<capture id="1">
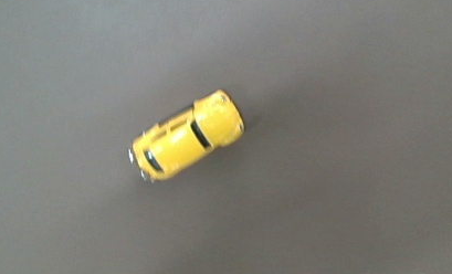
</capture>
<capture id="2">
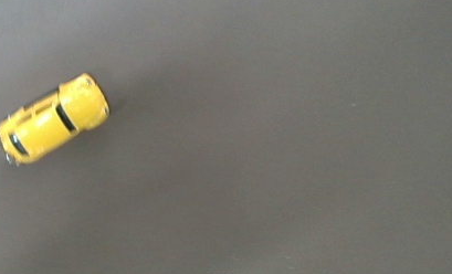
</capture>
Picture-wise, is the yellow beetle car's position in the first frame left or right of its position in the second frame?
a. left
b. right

b

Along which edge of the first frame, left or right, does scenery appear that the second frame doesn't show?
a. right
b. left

b

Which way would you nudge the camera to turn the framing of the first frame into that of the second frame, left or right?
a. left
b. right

b

